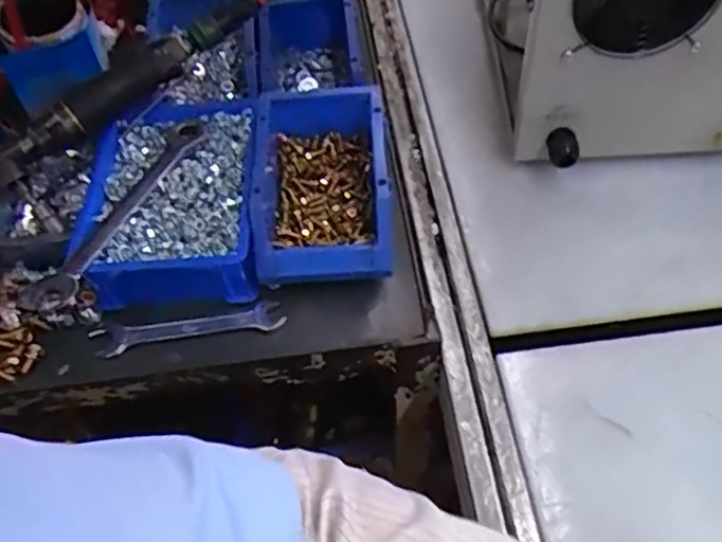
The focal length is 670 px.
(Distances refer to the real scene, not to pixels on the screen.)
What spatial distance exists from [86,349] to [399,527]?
1.185ft

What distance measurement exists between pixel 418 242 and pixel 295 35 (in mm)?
261

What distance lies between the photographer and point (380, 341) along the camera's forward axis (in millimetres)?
533

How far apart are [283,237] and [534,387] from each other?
9.57 inches

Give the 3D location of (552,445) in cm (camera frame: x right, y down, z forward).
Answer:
(14.1, 12.8, 49.6)

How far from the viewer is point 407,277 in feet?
1.815

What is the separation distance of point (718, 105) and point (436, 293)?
30.0cm

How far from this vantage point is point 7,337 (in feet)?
1.839

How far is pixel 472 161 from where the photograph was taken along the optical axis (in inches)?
26.02

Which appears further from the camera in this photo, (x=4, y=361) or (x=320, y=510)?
(x=4, y=361)

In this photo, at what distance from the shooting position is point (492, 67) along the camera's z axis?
739mm

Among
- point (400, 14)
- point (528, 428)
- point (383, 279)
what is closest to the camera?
point (528, 428)

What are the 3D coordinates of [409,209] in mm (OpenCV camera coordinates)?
(45, -58, 634)

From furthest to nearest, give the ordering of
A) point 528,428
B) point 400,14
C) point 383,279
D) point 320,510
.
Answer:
point 400,14
point 383,279
point 528,428
point 320,510

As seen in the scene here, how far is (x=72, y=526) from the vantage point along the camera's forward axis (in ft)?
0.751

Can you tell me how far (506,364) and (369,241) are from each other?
149 millimetres

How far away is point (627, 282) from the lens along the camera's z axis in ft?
1.929

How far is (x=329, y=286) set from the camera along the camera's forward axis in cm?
55.8

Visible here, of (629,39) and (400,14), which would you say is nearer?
(629,39)

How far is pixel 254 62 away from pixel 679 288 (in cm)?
44.0

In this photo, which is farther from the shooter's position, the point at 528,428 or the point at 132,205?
the point at 132,205

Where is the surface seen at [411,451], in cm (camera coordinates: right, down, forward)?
(4.9, 17.7, 65.8)

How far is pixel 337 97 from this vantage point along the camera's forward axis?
624 mm
